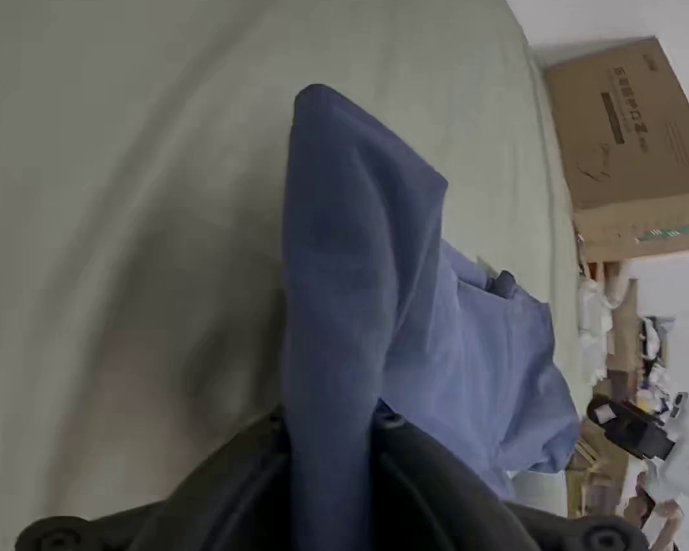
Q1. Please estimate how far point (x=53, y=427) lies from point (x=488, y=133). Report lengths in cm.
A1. 44.0 centimeters.

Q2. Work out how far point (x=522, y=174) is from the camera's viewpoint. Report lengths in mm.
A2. 467 millimeters.

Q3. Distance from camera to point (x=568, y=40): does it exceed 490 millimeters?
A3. Yep.

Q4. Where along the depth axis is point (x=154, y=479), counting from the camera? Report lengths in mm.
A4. 100 millimeters.

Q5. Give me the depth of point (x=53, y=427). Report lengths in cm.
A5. 7.9 centimeters.

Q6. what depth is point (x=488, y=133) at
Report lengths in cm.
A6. 37.6 centimeters.

